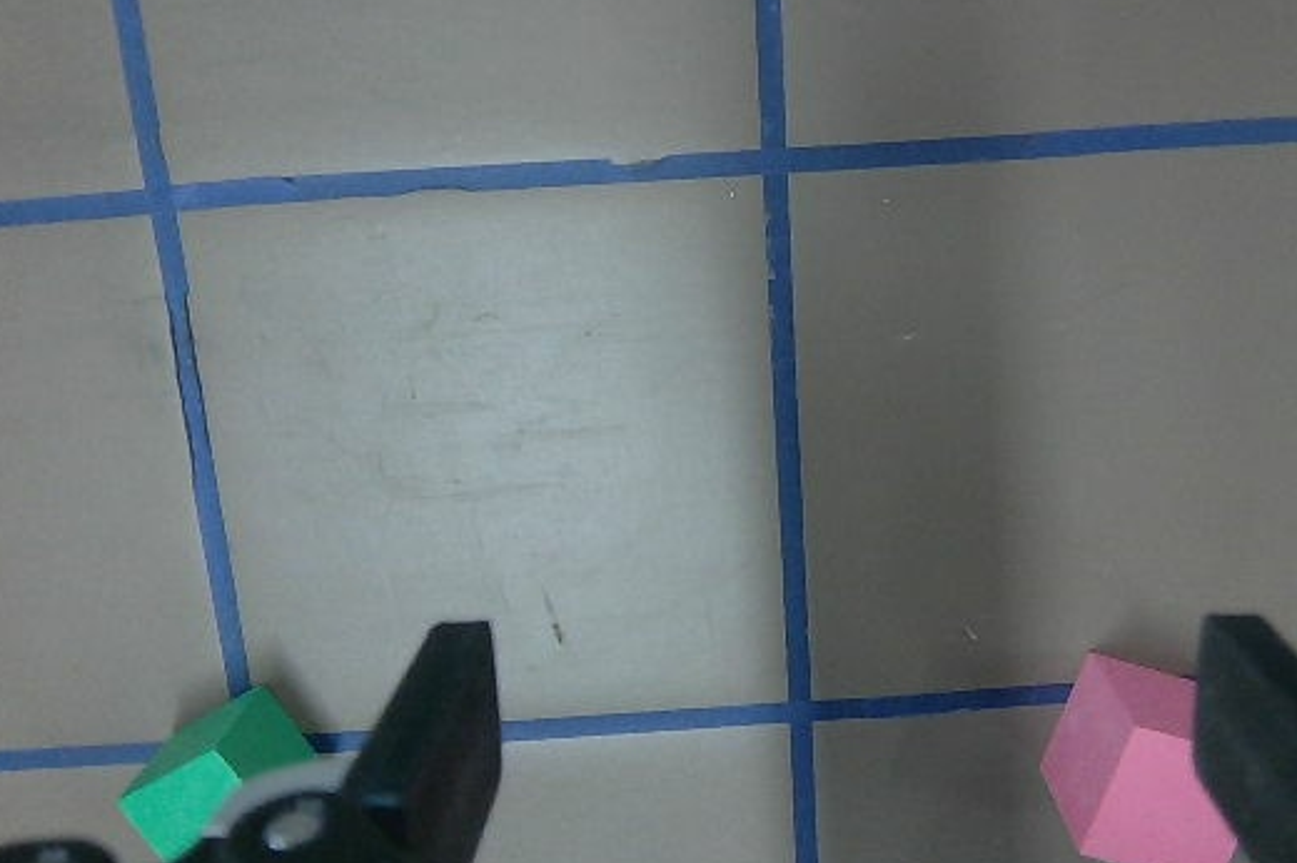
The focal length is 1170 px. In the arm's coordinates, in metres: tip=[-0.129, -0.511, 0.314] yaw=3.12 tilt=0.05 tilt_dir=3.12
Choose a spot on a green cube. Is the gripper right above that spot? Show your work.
Green cube: pixel (245, 739)
Spot straight below the gripper: (771, 291)
Error right in the picture ~ -0.218 m
Error up in the picture ~ -0.174 m
Picture right, in the arm's axes = (cos(yaw), sin(yaw)) = (cos(3.12), sin(3.12)) = (-1.000, 0.022)
Picture up, in the arm's axes = (-sin(yaw), cos(yaw)) = (-0.022, -1.000)
Move = error right * picture right + error up * picture up = -0.218 * (-1.000, 0.022) + (-0.174) * (-0.022, -1.000) = (0.222, 0.169) m
New position = tip + move = (-0.129, -0.511) + (0.222, 0.169) = (0.093, -0.342) m
Distance to move = sqrt(0.222**2 + 0.169**2) = 0.279 m
Lined up (within 0.02 m)? 0.279 >= 0.02, so no
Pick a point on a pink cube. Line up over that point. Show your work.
Pink cube: pixel (1136, 809)
Spot straight below the gripper: (771, 291)
Error right in the picture ~ 0.137 m
Error up in the picture ~ -0.200 m
Picture right, in the arm's axes = (cos(yaw), sin(yaw)) = (cos(3.12), sin(3.12)) = (-1.000, 0.022)
Picture up, in the arm's axes = (-sin(yaw), cos(yaw)) = (-0.022, -1.000)
Move = error right * picture right + error up * picture up = 0.137 * (-1.000, 0.022) + (-0.200) * (-0.022, -1.000) = (-0.133, 0.203) m
New position = tip + move = (-0.129, -0.511) + (-0.133, 0.203) = (-0.262, -0.308) m
Distance to move = sqrt((-0.133)**2 + 0.203**2) = 0.243 m
Lined up already (within 0.02 m)? 0.243 >= 0.02, so no
